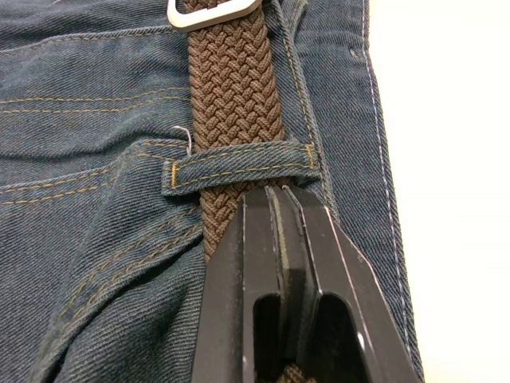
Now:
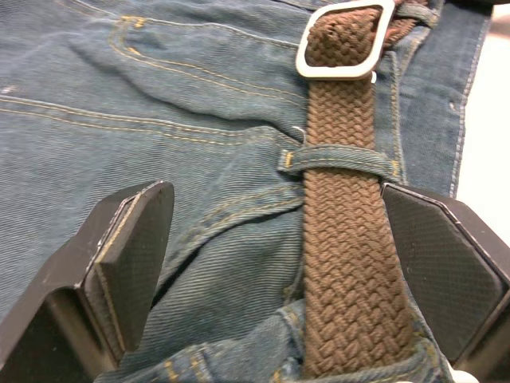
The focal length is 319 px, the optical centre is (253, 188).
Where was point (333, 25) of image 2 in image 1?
out of view
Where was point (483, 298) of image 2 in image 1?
on the gripper
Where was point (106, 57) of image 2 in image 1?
out of view
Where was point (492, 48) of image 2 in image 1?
out of view
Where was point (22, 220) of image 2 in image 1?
out of view
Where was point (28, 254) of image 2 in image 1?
out of view
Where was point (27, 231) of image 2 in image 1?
out of view
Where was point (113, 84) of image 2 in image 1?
out of view
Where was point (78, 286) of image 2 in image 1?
out of view
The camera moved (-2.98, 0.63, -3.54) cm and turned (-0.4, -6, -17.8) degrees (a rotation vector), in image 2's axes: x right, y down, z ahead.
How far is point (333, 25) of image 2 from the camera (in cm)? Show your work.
Same point in image 1: out of view, so can't triangulate
Depth: about 15.7 cm
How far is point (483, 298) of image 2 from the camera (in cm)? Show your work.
Same point in image 1: it moves with the camera, so can't triangulate
Depth: about 6.2 cm
